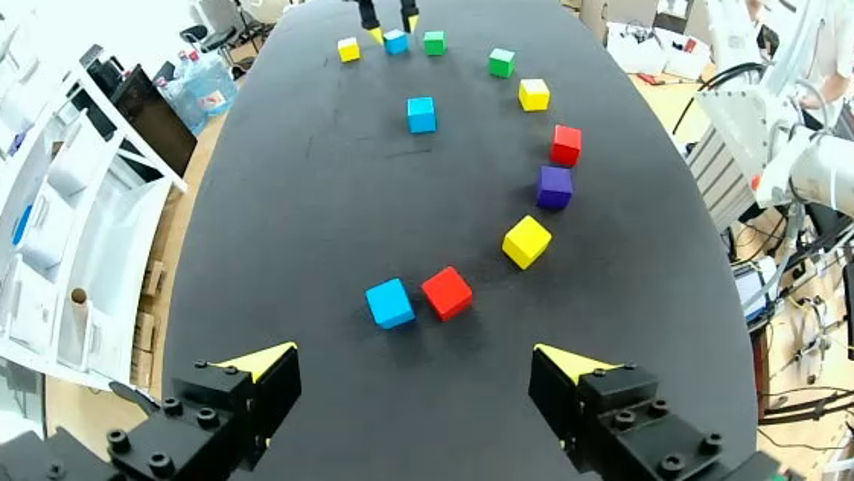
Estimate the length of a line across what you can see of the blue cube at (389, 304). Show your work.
Real size ≈ 3.6 cm
Opposite edges: (381, 283), (397, 324)
Size in pixels = √((397 − 381)² + (324 − 283)²) = 44 px
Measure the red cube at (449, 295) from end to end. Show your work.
Real size ≈ 3.5 cm
Opposite edges: (437, 275), (459, 311)
Size in pixels = √((459 − 437)² + (311 − 275)²) = 42 px
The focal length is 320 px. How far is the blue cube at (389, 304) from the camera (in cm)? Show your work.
Depth = focal length × real size / size in pixels = 320 × 3.6 / 44 = 26.2 cm
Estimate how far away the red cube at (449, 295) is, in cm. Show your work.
Depth = focal length × real size / size in pixels = 320 × 3.5 / 42 = 26.7 cm
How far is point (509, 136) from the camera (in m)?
0.356
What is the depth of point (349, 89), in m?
0.442
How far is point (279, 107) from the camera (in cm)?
45.1
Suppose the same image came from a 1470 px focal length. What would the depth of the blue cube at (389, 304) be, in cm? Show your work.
Depth = focal length × real size / size in pixels = 1470 × 3.6 / 44 = 120.3 cm
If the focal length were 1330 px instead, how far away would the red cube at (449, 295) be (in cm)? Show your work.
Depth = focal length × real size / size in pixels = 1330 × 3.5 / 42 = 110.8 cm
